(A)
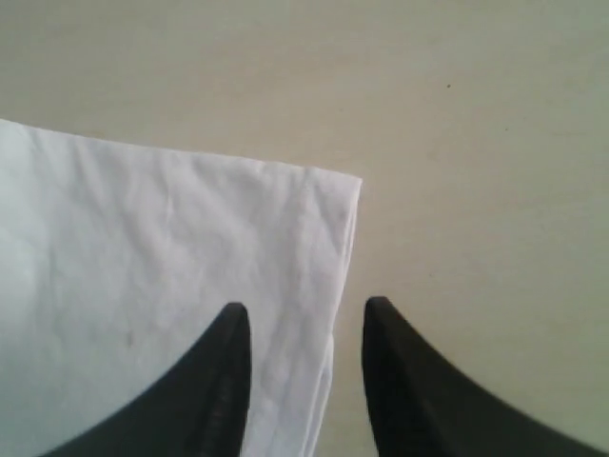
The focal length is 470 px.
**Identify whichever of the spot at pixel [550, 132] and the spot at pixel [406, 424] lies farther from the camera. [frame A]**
The spot at pixel [550, 132], it's more distant.

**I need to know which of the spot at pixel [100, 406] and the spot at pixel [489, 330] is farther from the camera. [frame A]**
The spot at pixel [100, 406] is the more distant one.

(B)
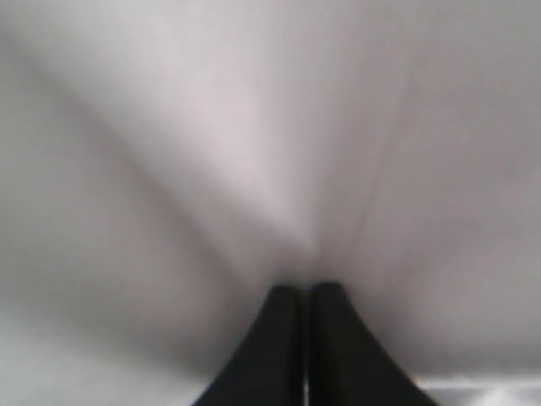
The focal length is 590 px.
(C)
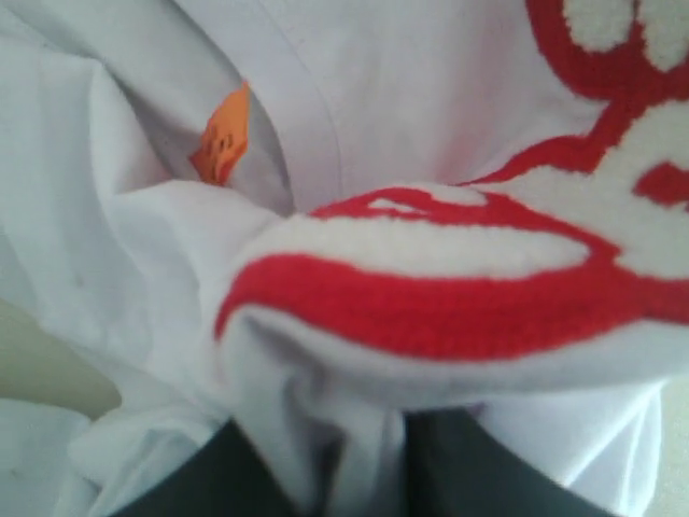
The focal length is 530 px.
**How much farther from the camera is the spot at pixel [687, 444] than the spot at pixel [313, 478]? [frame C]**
Approximately 5.1 inches.

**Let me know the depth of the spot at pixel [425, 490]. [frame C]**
It's about 2.5 inches away.

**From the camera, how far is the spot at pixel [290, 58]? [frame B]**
The spot at pixel [290, 58] sits about 4.1 inches away.

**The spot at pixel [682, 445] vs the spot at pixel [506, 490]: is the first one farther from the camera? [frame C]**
yes

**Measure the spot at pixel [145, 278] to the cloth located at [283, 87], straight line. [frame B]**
My estimate is 1.8 inches.

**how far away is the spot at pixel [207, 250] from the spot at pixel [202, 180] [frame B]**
Somewhere around 0.6 inches.

